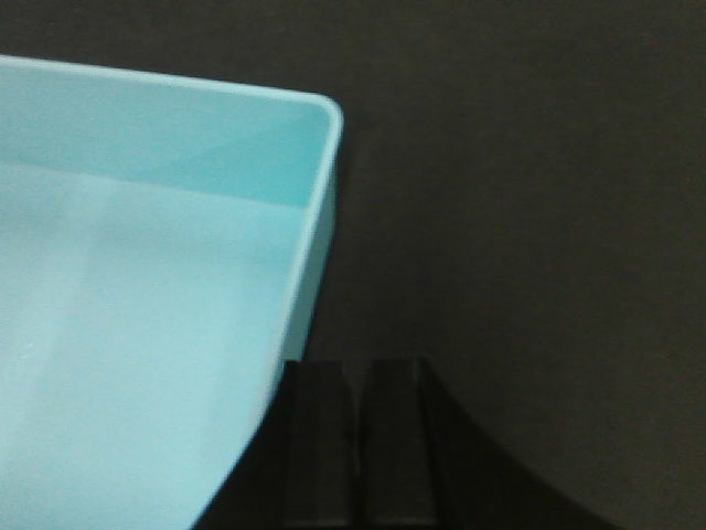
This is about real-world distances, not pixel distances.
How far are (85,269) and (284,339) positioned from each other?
0.17m

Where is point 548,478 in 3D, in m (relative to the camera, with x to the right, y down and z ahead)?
(0.097, 0.114, 0.269)

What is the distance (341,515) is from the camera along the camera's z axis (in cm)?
7.5

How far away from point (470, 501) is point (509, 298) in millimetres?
239

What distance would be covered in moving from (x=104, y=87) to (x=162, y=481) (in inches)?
7.66

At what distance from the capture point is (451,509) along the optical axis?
2.78 inches

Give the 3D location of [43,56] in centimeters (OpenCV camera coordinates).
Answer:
(-22.3, -13.7, 39.9)

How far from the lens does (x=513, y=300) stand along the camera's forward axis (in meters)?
0.30

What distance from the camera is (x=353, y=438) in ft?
0.30

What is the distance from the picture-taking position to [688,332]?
284 mm

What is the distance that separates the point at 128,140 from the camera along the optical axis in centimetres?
29.7

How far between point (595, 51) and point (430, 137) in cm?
11.9

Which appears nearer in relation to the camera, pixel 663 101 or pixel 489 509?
pixel 489 509

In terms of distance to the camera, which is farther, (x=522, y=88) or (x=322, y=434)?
(x=522, y=88)

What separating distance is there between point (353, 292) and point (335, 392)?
0.21 meters

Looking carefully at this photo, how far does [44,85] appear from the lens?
0.868ft

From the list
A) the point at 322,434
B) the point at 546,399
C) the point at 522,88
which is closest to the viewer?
the point at 322,434

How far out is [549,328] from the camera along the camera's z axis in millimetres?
291

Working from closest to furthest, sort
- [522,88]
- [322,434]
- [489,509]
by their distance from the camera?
1. [489,509]
2. [322,434]
3. [522,88]

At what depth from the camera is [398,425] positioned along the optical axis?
93mm

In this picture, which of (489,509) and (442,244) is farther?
(442,244)

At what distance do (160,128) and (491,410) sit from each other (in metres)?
0.22

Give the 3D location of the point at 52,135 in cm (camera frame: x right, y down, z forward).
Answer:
(-16.7, -6.2, 30.8)
